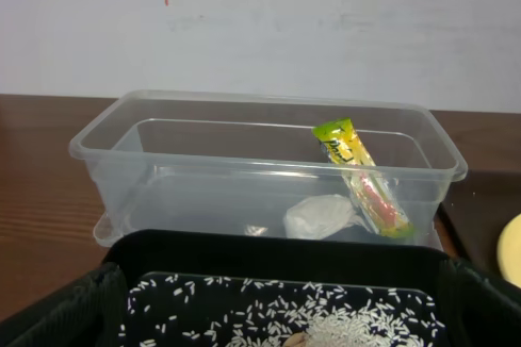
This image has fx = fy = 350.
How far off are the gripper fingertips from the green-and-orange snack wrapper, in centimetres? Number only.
25.9
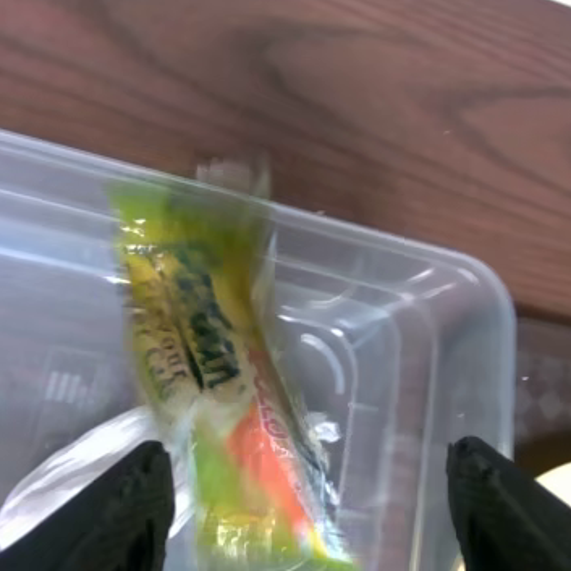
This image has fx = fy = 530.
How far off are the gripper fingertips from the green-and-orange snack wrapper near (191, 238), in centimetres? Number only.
8.4
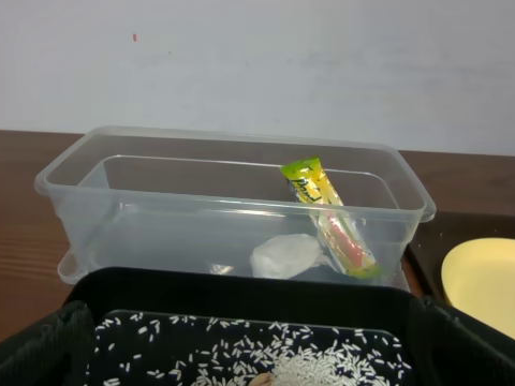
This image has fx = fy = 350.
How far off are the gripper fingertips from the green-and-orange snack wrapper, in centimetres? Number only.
25.8
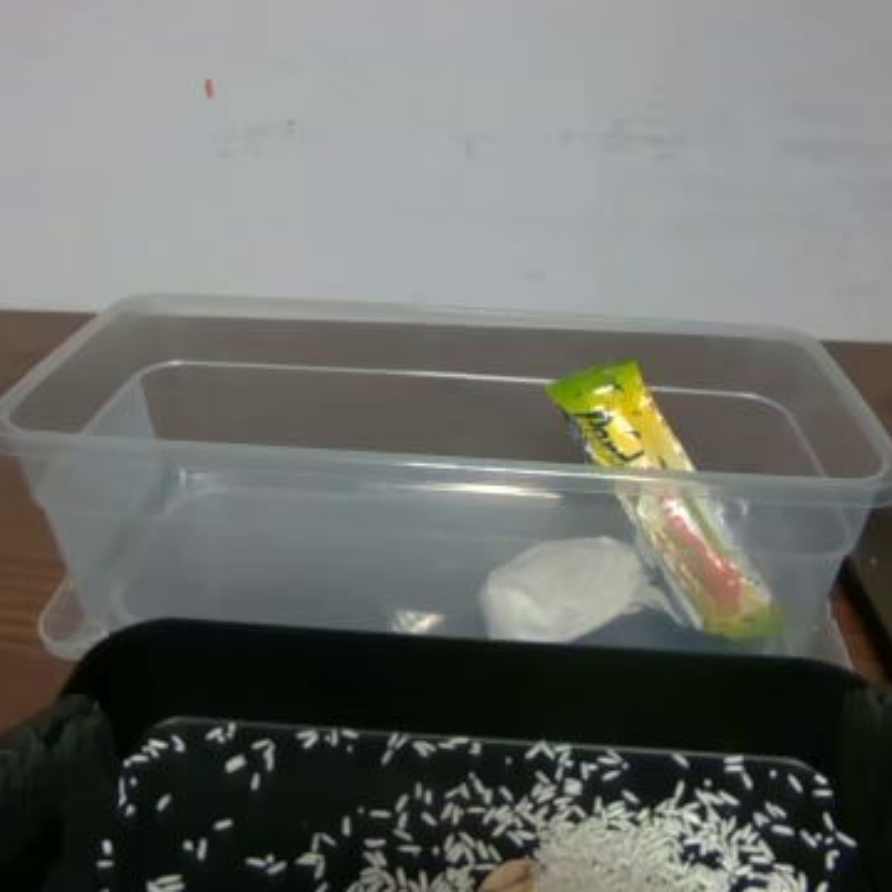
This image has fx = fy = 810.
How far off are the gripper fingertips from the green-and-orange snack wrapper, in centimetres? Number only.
25.8
